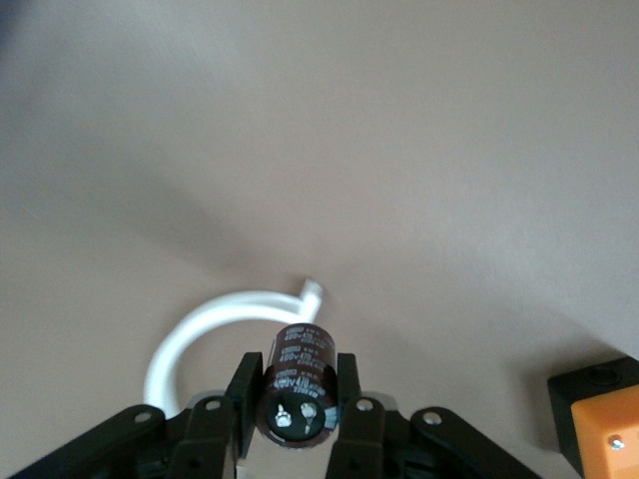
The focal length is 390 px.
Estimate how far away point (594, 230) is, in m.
0.278
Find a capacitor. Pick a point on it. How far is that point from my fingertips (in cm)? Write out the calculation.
Where the fingertips would meet: pixel (298, 390), depth ≈ 16.4 cm
Capacitor: pixel (296, 413), depth ≈ 13.2 cm
Forward = object depth - fingertip depth = 13.2 - 16.4 = -3.2 cm
Right of the fingertips ≈ 0.1 cm
Down from the fingertips ≈ -0.4 cm
Total distance = √(forward² + right² + down²) = √((-3.2)² + 0.1² + (-0.4)²) = 3.2 cm
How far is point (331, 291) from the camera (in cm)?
28.4
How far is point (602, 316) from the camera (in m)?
0.292
